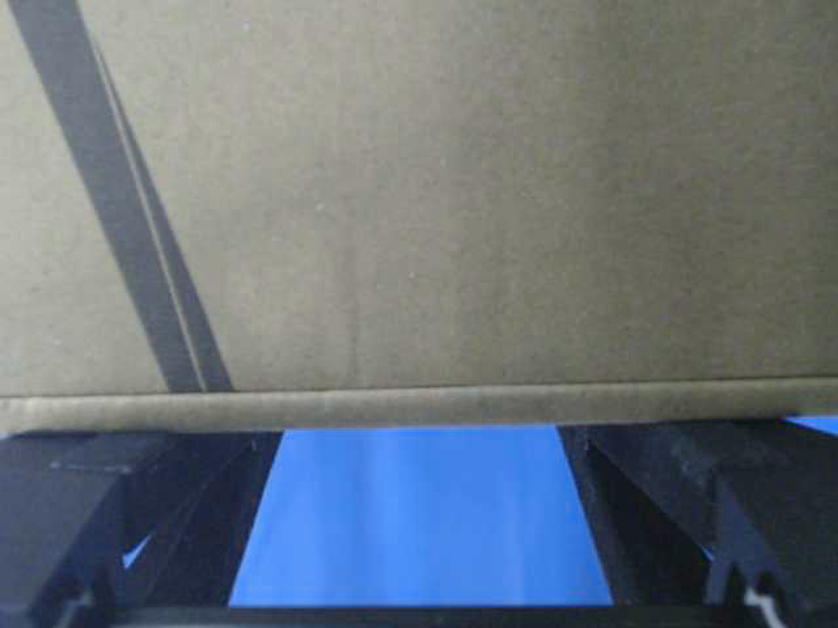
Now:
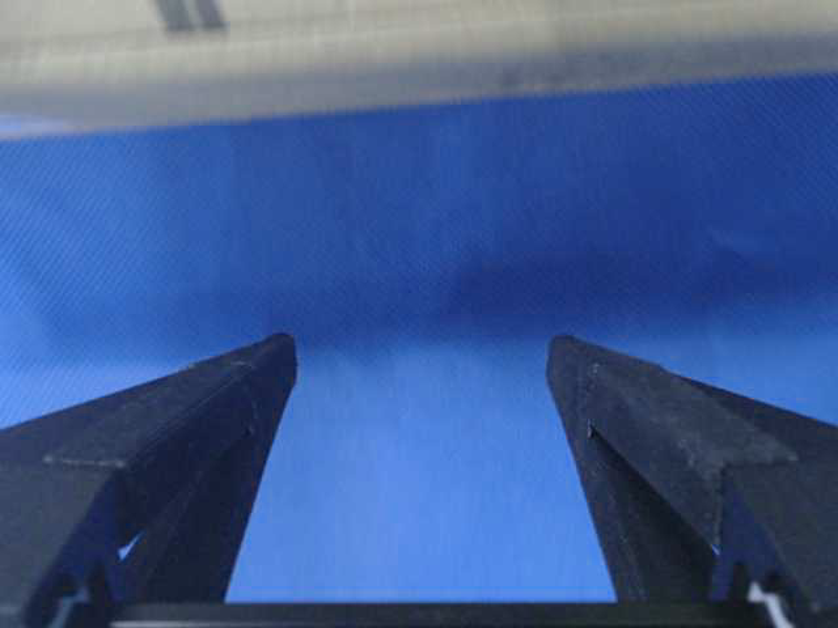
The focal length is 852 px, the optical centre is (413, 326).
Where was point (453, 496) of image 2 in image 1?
[406, 439]
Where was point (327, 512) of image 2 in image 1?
[353, 443]
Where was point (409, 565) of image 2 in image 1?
[386, 468]
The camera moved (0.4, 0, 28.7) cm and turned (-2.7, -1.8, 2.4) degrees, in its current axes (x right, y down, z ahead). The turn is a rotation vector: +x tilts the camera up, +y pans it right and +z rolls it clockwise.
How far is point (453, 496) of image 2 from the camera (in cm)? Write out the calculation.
Match in image 1: (406, 439)
Lens distortion: small
With the camera's turn undone = (406, 439) rotated by (2.7, 1.8, -2.4) degrees = (437, 398)
Parallax in y = 398 - 496 = -98 px
Pixels from centre = 398 - 326 = 72 px
Depth = (focal length * move down - pixels from centre * move ahead) / parallax = (852 * 0 - 72 * 28.7) / (-98) = (0 - 2066.4) / (-98) = -2066.4 / (-98) = 21.1 cm
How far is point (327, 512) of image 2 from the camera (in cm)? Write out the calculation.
Match in image 1: (353, 443)
Lens distortion: small
With the camera's turn undone = (353, 443) rotated by (2.7, 1.8, -2.4) degrees = (384, 404)
Parallax in y = 404 - 512 = -108 px
Pixels from centre = 404 - 326 = 78 px
Depth = (focal length * move down - pixels from centre * move ahead) / parallax = (852 * 0 - 78 * 28.7) / (-108) = (0 - 2238.6) / (-108) = -2238.6 / (-108) = 20.7 cm
